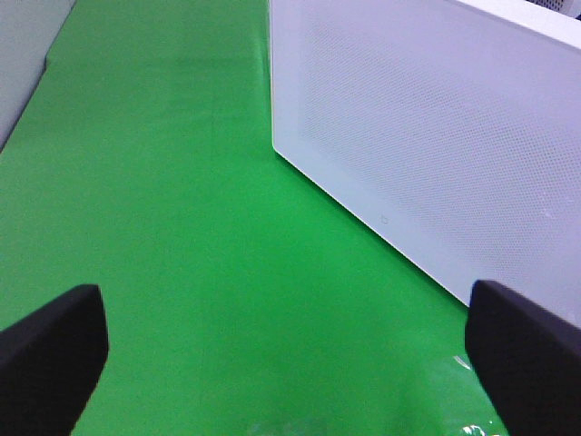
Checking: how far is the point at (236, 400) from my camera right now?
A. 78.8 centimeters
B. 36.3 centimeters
B

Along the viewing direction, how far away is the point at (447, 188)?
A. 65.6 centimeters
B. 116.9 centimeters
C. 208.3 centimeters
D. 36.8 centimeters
D

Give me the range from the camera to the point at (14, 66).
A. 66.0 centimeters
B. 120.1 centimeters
A

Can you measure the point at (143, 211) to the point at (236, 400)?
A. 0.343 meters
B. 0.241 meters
B

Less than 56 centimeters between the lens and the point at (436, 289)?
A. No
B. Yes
B

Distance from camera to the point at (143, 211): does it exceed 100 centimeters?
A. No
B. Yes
A

